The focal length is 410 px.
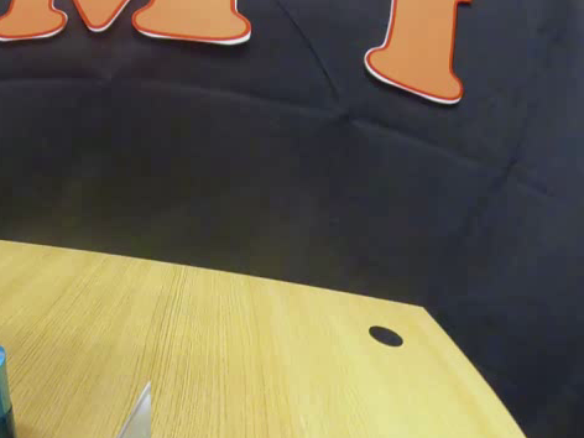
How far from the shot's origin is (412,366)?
0.47m

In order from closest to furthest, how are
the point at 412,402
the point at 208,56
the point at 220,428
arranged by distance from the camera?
1. the point at 220,428
2. the point at 412,402
3. the point at 208,56

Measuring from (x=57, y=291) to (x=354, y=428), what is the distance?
0.41 metres

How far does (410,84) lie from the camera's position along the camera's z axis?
525 mm

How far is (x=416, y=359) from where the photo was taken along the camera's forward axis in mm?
495

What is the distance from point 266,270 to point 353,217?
166 millimetres

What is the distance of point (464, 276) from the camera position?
0.66 metres

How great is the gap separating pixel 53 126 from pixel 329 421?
54.8 cm

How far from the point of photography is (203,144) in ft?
1.75

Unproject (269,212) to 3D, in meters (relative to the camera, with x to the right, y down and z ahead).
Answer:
(-0.032, -0.011, 0.585)

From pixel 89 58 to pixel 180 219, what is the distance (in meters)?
0.30

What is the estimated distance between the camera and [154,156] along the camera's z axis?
532 mm

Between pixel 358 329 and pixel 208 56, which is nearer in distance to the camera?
pixel 208 56

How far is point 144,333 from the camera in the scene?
40.4 centimetres

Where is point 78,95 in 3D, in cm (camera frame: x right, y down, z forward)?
(-26.9, -21.1, 47.8)

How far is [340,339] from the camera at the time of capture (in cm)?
49.6

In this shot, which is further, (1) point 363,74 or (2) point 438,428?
(1) point 363,74

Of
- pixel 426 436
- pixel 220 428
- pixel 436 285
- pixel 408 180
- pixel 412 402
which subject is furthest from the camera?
pixel 436 285

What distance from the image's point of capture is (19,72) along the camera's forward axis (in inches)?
17.57

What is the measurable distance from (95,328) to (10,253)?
26.7 cm

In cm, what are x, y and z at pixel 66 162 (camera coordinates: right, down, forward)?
(-31.4, -10.9, 51.5)

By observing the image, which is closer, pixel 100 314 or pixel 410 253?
pixel 100 314

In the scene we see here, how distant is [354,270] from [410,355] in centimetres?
18.6
